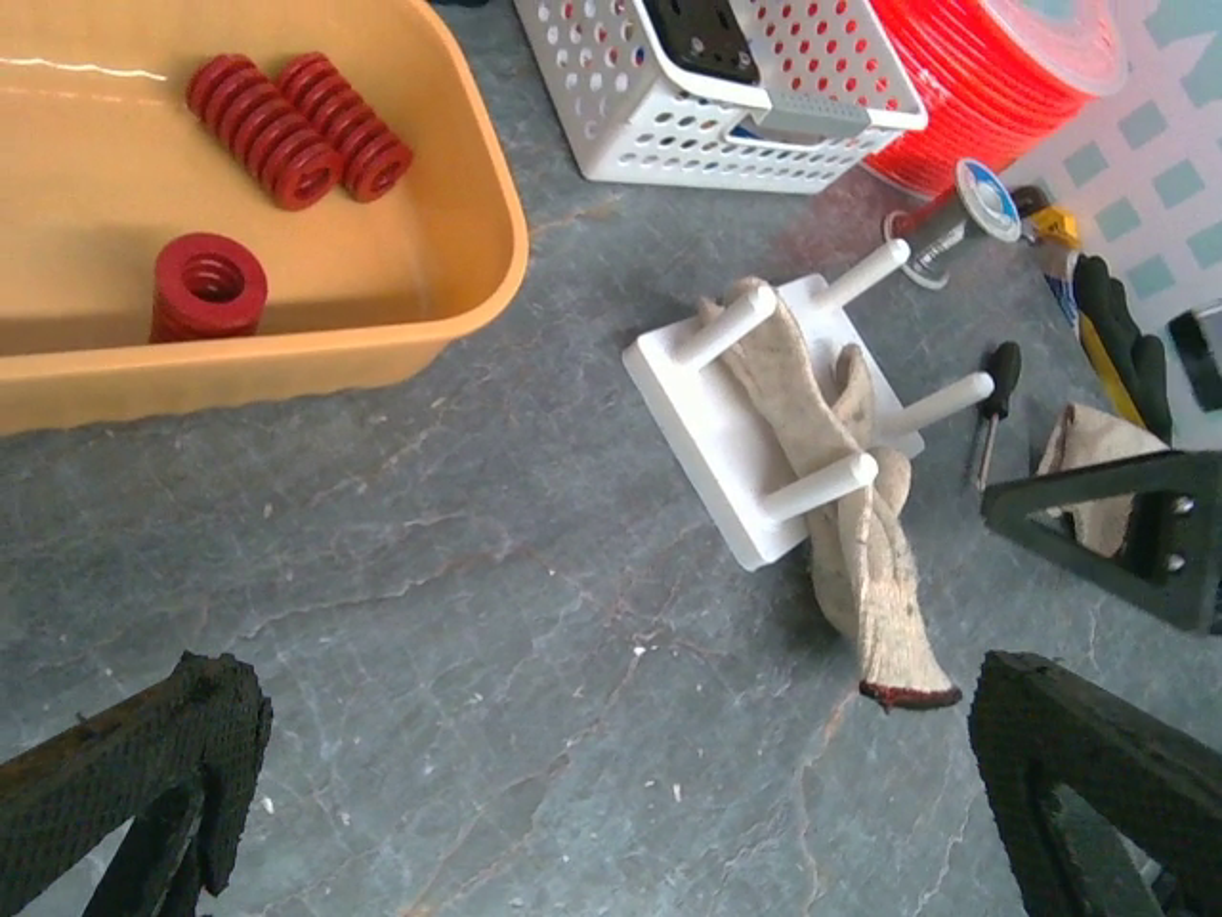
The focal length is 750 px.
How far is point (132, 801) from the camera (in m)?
0.072
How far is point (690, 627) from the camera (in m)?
0.323
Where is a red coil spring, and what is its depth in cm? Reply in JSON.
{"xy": [235, 100], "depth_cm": 27.2}
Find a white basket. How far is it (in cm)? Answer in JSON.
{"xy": [646, 123], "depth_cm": 35.9}
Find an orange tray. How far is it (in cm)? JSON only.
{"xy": [111, 170], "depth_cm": 26.5}
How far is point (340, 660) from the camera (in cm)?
24.5
